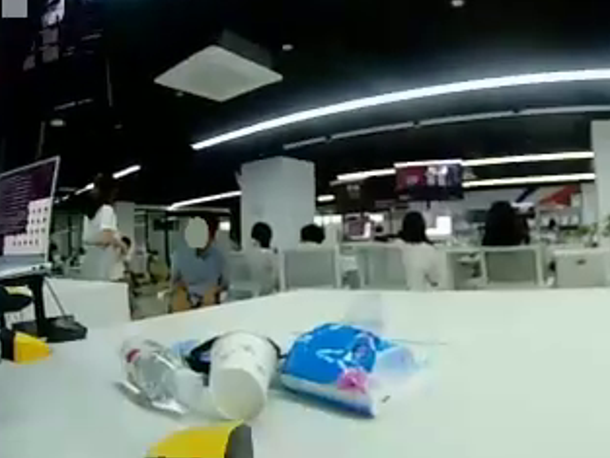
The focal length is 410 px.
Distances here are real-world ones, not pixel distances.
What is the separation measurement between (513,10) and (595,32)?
0.921 m

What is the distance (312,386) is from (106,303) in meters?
2.329

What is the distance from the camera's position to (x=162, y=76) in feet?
13.358

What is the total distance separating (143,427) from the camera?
1.164ft

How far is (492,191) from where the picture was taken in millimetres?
5085

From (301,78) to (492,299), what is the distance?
410.1 cm

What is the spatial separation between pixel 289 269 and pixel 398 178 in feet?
5.033

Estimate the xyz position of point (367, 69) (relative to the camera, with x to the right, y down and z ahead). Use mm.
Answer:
(594, -1740, 4256)

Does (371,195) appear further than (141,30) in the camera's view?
Yes

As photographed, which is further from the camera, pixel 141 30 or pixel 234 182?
pixel 234 182

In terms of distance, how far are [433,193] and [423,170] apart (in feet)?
0.869

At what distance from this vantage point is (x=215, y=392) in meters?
0.380

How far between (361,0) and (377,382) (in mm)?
3401

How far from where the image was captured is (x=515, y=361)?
0.452 metres

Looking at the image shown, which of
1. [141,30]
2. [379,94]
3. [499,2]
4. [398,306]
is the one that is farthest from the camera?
[379,94]

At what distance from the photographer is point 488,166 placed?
512.9 cm

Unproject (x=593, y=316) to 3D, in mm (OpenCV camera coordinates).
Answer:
(516, 163, 608)

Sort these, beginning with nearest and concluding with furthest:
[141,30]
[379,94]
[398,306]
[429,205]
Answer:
1. [398,306]
2. [141,30]
3. [429,205]
4. [379,94]

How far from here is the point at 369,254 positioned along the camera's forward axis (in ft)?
10.268

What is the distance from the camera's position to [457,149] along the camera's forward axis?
525.0cm

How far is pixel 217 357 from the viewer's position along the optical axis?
0.404 m

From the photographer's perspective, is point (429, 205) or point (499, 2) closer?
point (499, 2)

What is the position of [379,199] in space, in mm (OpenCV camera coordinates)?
(825, -327, 4569)
